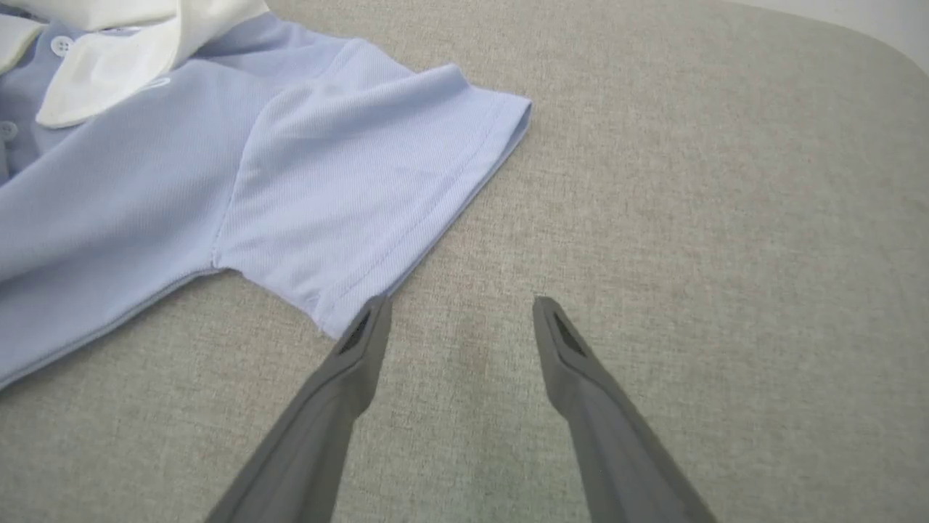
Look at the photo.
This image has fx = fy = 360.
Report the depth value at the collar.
Approx. 18.7 centimetres
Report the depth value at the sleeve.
Approx. 17.8 centimetres
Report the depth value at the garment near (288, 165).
Approx. 16.6 centimetres
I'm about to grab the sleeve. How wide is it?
Approx. 14.1 centimetres
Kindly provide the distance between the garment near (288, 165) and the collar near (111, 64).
Approx. 13.2 centimetres
